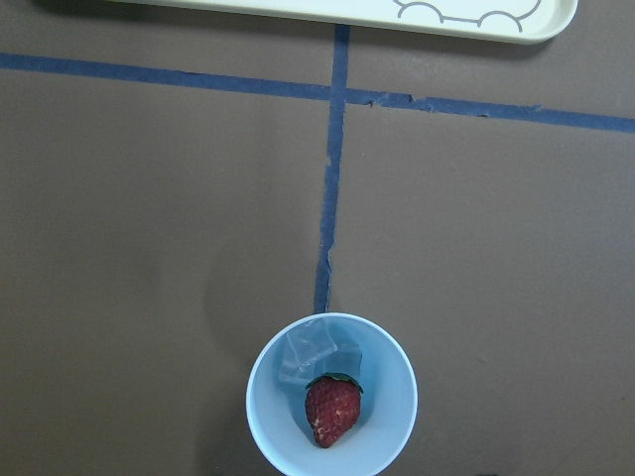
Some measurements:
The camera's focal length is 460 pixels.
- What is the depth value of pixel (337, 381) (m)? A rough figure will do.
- Approx. 0.27 m
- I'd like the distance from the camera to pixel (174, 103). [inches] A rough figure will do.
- Approx. 12 in
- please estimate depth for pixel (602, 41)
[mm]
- Approx. 317 mm
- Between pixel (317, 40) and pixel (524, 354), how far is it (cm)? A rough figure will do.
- Approx. 25 cm
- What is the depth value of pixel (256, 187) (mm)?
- Approx. 294 mm
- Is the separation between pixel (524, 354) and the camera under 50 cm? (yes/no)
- Yes
